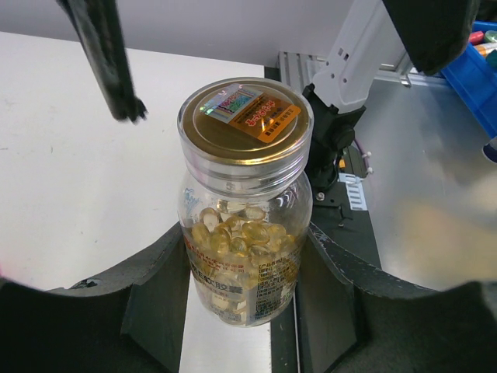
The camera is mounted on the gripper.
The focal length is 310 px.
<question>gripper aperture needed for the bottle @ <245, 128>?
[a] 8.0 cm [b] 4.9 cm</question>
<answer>b</answer>
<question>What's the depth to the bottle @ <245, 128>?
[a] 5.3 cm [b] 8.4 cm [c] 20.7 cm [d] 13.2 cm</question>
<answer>b</answer>
